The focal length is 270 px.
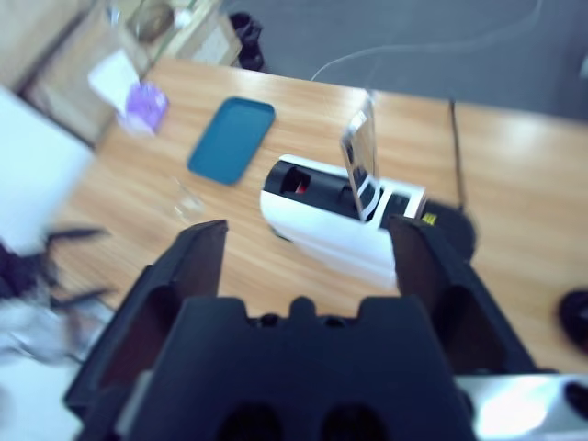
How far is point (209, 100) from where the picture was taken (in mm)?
762

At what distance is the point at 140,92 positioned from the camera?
73.9cm

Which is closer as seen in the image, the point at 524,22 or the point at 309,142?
the point at 309,142

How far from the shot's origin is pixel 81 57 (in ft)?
2.903

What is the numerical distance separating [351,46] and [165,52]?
3.719ft

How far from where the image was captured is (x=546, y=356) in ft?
1.265

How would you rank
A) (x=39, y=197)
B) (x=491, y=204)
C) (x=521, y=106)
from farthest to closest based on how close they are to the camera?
(x=521, y=106), (x=39, y=197), (x=491, y=204)

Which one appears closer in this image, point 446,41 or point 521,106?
point 521,106

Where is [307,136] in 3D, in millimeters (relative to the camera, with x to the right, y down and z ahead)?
(13, -226, 636)

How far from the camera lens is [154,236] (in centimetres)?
65.6

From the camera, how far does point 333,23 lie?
1.835 meters

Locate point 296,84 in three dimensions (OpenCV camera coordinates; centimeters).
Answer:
(-1.4, -38.1, 69.9)

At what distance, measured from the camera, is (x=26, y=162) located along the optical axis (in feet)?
2.425

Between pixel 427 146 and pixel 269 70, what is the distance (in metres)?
1.634

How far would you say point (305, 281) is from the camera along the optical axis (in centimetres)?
52.1

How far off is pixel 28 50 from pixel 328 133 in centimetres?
92.4

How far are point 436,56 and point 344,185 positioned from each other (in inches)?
66.86
